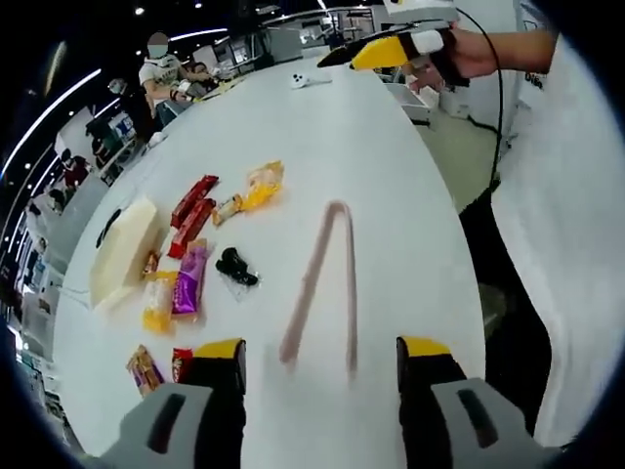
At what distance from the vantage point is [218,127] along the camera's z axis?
1.468 ft

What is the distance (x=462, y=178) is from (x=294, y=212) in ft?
5.098

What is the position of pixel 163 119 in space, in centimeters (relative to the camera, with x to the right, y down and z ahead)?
(-113.6, -90.9, 99.1)

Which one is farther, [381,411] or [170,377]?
[170,377]

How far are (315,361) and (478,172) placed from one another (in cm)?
179.1

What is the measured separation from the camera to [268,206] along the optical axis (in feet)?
0.725

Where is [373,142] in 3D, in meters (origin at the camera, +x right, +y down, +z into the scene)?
(0.079, -0.142, 0.259)

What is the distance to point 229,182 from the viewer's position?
0.880 ft

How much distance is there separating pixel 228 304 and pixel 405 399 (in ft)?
0.507

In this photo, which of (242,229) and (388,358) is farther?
(242,229)

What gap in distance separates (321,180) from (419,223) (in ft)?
0.386

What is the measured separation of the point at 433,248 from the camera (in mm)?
158

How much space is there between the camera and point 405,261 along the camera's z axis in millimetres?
157

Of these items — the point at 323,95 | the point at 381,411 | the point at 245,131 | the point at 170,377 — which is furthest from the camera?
the point at 323,95

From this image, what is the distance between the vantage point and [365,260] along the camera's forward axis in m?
0.165

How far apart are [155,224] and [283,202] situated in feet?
0.638

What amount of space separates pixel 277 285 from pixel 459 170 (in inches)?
66.00

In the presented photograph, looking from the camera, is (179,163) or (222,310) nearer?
(222,310)

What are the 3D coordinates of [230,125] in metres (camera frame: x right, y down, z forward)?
(-0.217, -0.295, 0.424)

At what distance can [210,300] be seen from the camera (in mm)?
170

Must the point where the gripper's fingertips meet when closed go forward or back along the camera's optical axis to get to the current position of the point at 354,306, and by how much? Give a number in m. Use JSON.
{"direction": "forward", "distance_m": 0.020}

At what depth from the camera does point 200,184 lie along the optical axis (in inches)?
10.46

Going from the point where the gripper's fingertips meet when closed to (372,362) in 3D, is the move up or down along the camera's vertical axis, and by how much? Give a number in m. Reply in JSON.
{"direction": "down", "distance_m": 0.032}

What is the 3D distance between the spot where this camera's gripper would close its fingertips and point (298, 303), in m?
0.033

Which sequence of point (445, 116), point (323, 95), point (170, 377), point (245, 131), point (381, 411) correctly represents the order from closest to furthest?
1. point (381, 411)
2. point (170, 377)
3. point (245, 131)
4. point (323, 95)
5. point (445, 116)

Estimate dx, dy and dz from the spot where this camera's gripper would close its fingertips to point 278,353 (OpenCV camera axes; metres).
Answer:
(-0.026, 0.031, 0.011)

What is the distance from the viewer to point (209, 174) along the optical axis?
11.74 inches
